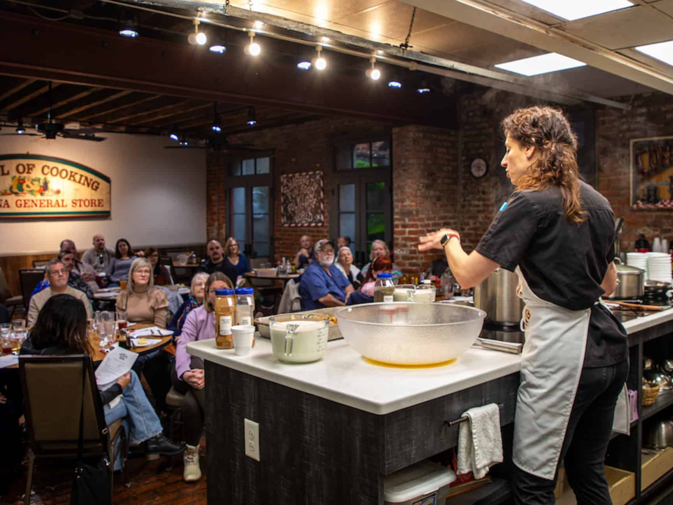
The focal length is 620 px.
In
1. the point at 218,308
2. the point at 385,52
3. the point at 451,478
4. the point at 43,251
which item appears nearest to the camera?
the point at 451,478

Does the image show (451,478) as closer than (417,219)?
Yes

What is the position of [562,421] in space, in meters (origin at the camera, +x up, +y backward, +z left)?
(-0.54, -2.01, -0.72)

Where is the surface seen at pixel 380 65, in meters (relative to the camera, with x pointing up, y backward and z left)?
(2.01, -6.65, -0.47)

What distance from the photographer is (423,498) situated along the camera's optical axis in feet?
6.15

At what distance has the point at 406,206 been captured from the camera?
7.82 meters

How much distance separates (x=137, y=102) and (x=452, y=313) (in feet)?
23.7

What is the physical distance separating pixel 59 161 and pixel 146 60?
561 cm

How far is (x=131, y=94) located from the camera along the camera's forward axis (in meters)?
8.00

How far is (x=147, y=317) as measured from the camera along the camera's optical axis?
5057mm

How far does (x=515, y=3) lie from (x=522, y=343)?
4.93ft

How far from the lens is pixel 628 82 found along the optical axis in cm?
634

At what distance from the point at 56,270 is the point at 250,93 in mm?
2737

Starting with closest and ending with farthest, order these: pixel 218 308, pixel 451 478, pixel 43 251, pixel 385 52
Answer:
pixel 451 478
pixel 218 308
pixel 385 52
pixel 43 251

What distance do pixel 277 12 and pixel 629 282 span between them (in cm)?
248

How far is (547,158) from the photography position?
1.98m

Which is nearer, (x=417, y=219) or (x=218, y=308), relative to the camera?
(x=218, y=308)

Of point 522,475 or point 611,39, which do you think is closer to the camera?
point 522,475

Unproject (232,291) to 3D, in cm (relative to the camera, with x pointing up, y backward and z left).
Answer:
(-15, -240, 41)

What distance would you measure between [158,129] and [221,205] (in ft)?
6.19

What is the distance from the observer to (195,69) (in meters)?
6.00

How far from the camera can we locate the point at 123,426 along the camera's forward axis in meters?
3.36

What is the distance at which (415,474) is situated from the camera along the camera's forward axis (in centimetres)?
193
